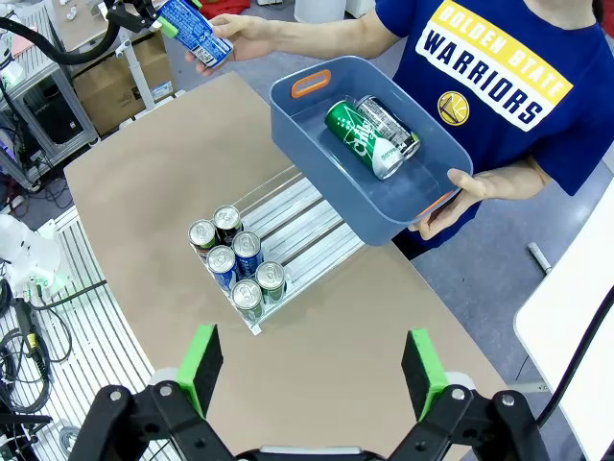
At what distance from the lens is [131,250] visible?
73.6 cm

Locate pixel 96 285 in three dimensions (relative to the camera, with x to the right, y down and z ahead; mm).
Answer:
(-547, 120, 781)

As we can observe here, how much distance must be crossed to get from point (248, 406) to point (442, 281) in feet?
4.56

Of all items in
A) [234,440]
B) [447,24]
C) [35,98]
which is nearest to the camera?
[447,24]

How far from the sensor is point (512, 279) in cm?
175.7

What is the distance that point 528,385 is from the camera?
892mm

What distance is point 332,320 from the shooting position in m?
0.71

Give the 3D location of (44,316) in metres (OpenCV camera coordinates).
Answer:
(-0.749, 0.220, 0.770)

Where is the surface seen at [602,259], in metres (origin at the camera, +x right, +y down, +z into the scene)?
(0.956, 0.065, 0.819)

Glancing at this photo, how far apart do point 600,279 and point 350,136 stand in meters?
0.94

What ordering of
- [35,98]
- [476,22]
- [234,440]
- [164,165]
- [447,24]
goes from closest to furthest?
[476,22] → [447,24] → [234,440] → [164,165] → [35,98]

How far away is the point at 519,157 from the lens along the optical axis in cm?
53.6

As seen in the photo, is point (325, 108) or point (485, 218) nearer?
point (325, 108)

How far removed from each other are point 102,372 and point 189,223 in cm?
46.0

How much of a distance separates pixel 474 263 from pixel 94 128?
234.5cm

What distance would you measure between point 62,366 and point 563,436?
2.49m

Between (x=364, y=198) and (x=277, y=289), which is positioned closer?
(x=364, y=198)

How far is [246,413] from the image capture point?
2.052ft

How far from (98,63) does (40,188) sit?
0.85m

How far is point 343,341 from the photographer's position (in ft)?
2.27

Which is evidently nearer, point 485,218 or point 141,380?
point 141,380

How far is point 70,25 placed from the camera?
4.069 feet

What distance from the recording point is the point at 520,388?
918 millimetres
